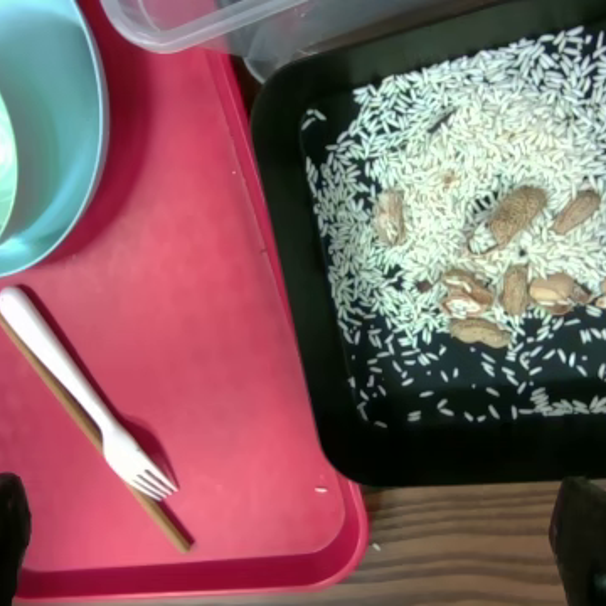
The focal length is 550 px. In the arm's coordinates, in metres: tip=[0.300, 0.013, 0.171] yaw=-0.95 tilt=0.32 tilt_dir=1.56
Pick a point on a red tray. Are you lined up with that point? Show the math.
Red tray: at (157, 288)
Spot straight below the gripper: (387, 289)
Error right in the picture ≈ -0.124 m
Error up in the picture ≈ -0.008 m
Picture right, in the arm's axes = (cos(yaw), sin(yaw)) = (cos(-0.95), sin(-0.95)) = (0.582, -0.813)
Picture up, in the arm's axes = (-sin(yaw), cos(yaw)) = (0.813, 0.582)
Move = error right × picture right + error up × picture up = -0.124 × (0.582, -0.813) + (-0.008) × (0.813, 0.582) = (-0.079, 0.096) m
New position = tip + move = (0.300, 0.013) + (-0.079, 0.096) = (0.221, 0.109) m
Length of the move = √((-0.079)² + 0.096²) = 0.124 m
Lined up (within 0.02 m)? 0.124 ≥ 0.02, so no
